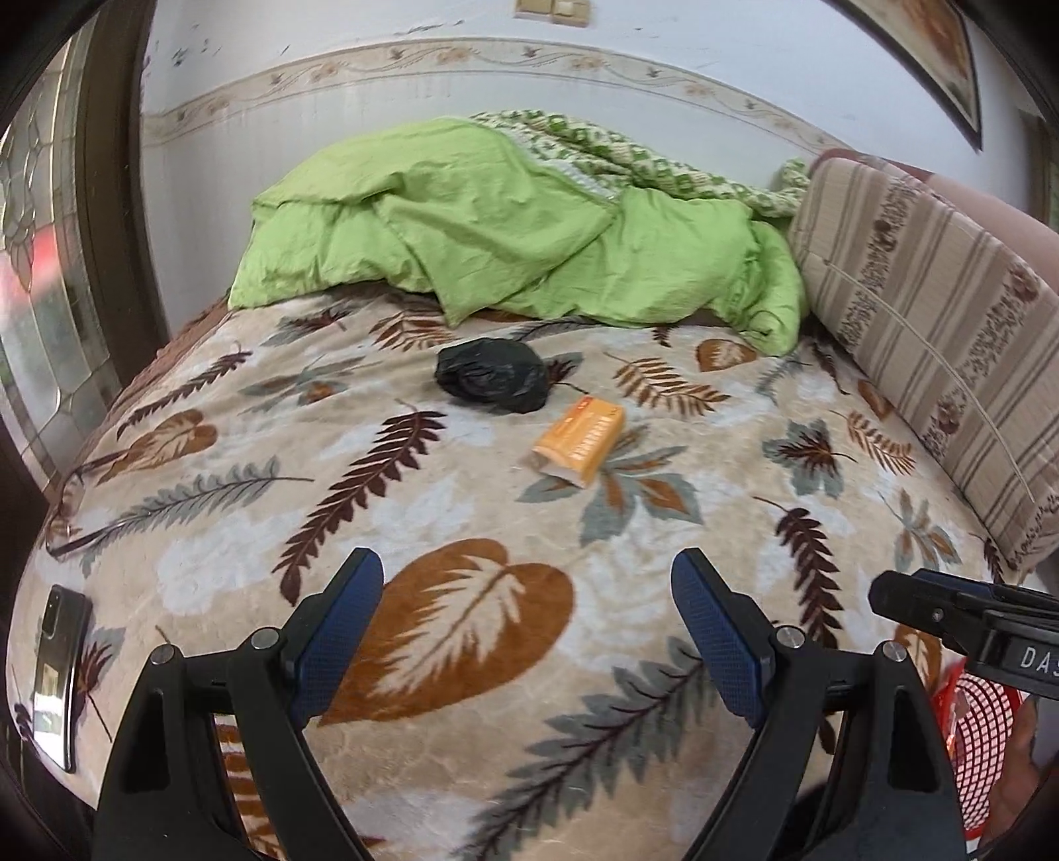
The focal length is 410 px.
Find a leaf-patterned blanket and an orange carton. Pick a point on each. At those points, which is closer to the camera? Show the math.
Leaf-patterned blanket: pixel (464, 530), depth: about 29.5 cm
Orange carton: pixel (581, 439), depth: about 36.0 cm
Compare the depths: 29.5 < 36.0
Answer: leaf-patterned blanket
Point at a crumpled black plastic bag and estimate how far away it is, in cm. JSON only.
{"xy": [494, 376], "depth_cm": 38.0}
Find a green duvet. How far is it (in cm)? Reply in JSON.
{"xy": [504, 218], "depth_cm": 55.2}
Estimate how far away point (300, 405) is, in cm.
39.4
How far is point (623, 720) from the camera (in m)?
0.187
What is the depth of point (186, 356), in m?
0.471
